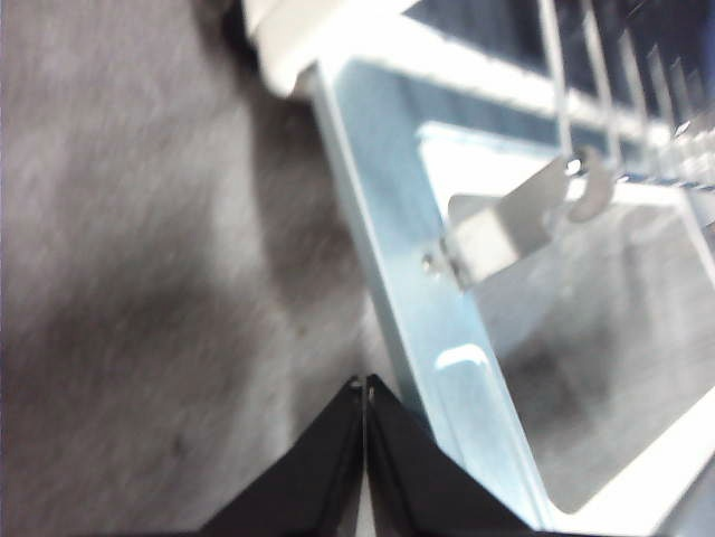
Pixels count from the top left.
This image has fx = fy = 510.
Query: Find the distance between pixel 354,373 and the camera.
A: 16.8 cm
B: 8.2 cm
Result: A
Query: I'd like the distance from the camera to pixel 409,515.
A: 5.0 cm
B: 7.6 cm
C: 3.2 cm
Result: B
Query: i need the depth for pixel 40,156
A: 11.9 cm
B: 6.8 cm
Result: A
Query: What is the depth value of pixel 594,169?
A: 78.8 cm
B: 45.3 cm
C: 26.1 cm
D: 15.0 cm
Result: D
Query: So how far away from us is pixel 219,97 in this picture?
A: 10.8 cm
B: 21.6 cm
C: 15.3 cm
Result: C
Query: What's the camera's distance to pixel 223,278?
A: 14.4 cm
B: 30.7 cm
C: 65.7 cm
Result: A
